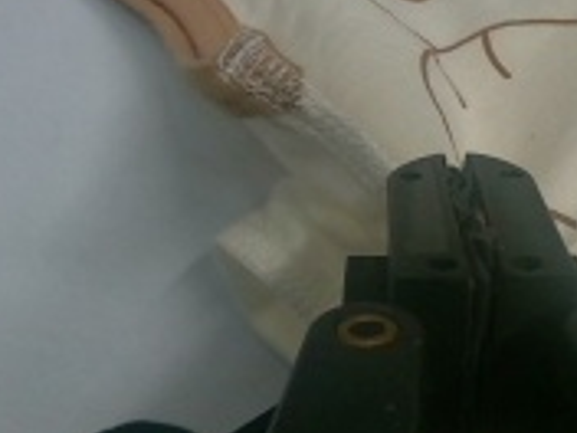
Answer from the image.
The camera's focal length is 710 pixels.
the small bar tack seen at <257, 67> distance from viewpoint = 15.2cm
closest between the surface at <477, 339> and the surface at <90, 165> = the surface at <477, 339>
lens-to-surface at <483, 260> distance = 8.4cm
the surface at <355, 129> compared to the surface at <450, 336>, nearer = the surface at <450, 336>
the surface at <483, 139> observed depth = 15.5cm
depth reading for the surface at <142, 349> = 14.5cm
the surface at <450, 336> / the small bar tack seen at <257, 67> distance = 9.0cm
